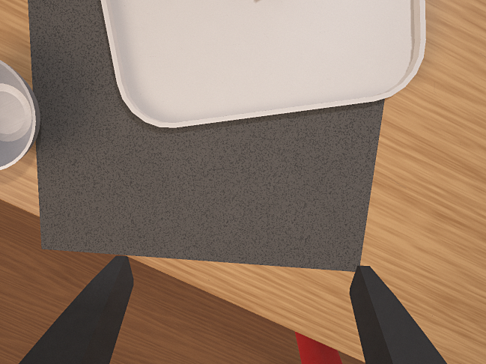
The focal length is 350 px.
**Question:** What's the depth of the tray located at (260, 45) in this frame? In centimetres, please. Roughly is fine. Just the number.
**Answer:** 36

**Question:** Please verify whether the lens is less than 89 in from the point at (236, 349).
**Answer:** Yes

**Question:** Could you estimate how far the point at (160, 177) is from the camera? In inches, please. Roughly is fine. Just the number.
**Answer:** 16

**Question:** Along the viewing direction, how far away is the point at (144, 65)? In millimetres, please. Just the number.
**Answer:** 367

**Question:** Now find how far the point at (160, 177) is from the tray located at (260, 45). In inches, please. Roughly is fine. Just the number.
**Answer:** 7

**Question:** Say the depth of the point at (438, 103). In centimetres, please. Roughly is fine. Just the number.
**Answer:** 38

